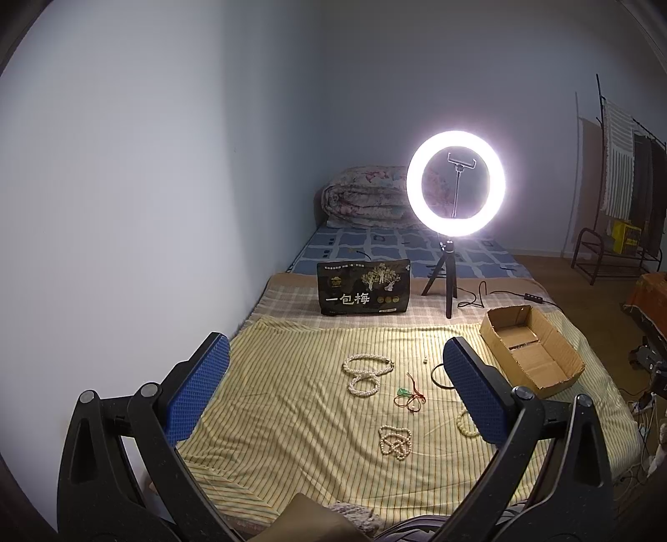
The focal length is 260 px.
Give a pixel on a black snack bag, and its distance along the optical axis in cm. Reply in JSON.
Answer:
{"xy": [364, 287], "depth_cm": 65.3}

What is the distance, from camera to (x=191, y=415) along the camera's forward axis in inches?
2.67

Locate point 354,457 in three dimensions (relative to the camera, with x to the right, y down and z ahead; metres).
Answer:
(0.033, 0.305, 0.318)

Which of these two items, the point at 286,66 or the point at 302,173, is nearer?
the point at 286,66

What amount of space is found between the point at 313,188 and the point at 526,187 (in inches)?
67.23

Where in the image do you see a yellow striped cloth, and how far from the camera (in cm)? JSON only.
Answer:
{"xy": [292, 409], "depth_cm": 40.5}

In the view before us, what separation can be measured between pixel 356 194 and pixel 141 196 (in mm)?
1152

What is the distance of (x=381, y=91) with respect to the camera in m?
1.52

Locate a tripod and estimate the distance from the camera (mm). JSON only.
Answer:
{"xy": [455, 187], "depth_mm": 561}

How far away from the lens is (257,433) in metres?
0.35

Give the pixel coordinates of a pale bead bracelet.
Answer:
(466, 423)

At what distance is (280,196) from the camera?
896 mm

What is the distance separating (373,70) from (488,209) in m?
1.55

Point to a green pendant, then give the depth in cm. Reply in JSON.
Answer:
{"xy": [402, 392], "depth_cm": 43.2}

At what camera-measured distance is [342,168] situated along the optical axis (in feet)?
5.84

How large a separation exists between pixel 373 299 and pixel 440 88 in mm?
1704

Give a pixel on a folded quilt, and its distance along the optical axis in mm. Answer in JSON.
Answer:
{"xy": [367, 195], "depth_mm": 1347}

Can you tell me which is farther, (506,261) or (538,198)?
(538,198)

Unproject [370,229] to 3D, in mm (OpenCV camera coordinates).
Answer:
(201, -181, 1391)

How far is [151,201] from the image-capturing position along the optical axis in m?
0.34

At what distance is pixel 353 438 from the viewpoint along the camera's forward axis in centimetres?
34.8

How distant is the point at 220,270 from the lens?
0.56 metres
